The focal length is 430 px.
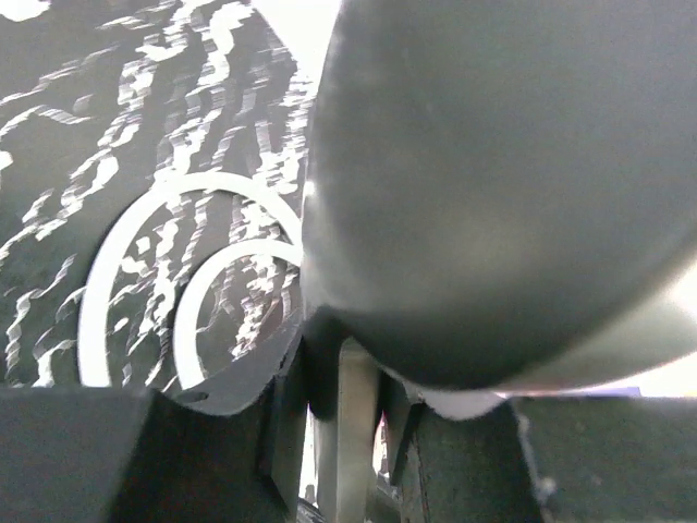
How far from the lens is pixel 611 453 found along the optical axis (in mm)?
33

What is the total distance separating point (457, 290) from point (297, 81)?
59.6 centimetres

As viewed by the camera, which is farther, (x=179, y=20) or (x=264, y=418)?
(x=179, y=20)

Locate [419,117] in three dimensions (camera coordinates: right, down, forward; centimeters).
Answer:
(1.0, -2.2, 6.3)

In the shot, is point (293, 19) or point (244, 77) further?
point (293, 19)

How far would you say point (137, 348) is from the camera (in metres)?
0.335

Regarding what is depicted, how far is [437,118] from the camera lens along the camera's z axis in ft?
0.198

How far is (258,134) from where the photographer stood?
1.644 feet

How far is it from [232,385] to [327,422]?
1.29 inches

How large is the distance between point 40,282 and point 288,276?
25.4 centimetres

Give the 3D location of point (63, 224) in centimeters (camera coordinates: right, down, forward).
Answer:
(-20.8, -2.9, 30.5)

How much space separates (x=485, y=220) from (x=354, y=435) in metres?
0.066

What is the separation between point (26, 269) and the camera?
28.1 cm

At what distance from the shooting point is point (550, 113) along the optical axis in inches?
1.97

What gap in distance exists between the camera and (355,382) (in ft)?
0.299

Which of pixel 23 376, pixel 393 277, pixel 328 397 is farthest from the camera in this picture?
pixel 23 376

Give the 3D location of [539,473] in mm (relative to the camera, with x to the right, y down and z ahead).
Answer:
(15, 16, 33)

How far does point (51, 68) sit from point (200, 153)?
0.136 metres

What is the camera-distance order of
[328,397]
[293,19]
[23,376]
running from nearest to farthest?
1. [328,397]
2. [23,376]
3. [293,19]

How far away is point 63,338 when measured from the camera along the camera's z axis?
292 mm

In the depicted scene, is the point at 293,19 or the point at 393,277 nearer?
the point at 393,277

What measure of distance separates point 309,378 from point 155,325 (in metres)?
0.289

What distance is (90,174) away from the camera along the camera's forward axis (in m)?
0.327
